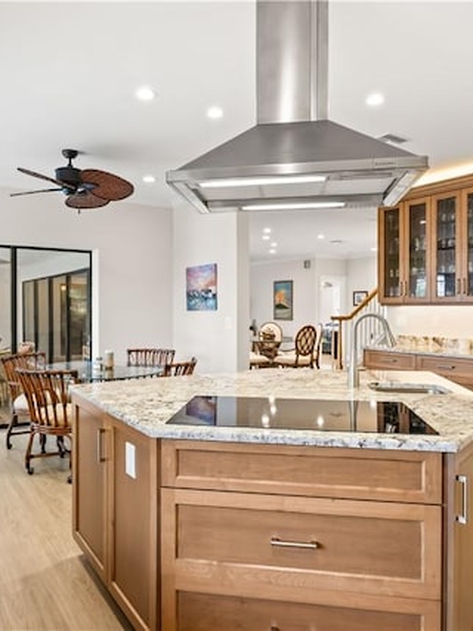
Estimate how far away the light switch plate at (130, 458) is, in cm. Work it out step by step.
Endpoints: (130, 442), (130, 478)
Physical size ~ 13.2 cm
Size in pixels = 478 - 442 = 36 px
Focal length ~ 490 px
Distance = focal length * physical size / size in pixels = 490 * 13.2 / 36 = 179.7 cm
